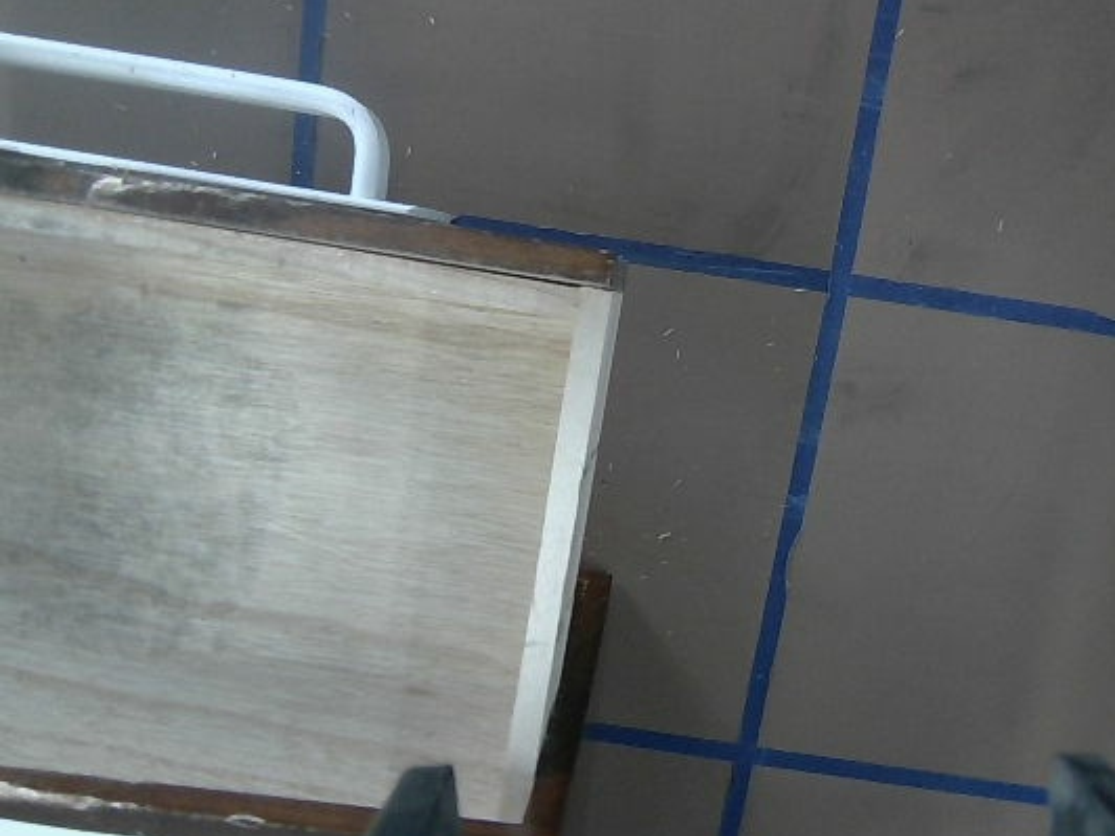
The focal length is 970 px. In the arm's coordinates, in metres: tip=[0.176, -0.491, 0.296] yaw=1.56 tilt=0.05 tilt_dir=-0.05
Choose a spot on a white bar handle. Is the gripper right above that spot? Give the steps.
White bar handle: at (22, 51)
Going straight down, the gripper lands at: (706, 455)
Offset right in the picture: about -0.202 m
Offset up in the picture: about 0.154 m
Picture right, in the arm's axes = (cos(yaw), sin(yaw)) = (cos(1.56), sin(1.56)) = (0.011, 1.000)
Picture up, in the arm's axes = (-sin(yaw), cos(yaw)) = (-1.000, 0.011)
Move = offset right * picture right + offset up * picture up = -0.202 * (0.011, 1.000) + 0.154 * (-1.000, 0.011) = (-0.156, -0.200) m
New position = tip + move = (0.176, -0.491) + (-0.156, -0.200) = (0.020, -0.691) m
Distance to move = sqrt((-0.156)^2 + (-0.200)^2) = 0.254 m
Lined up (within 0.02 m)? 0.254 >= 0.02, so no
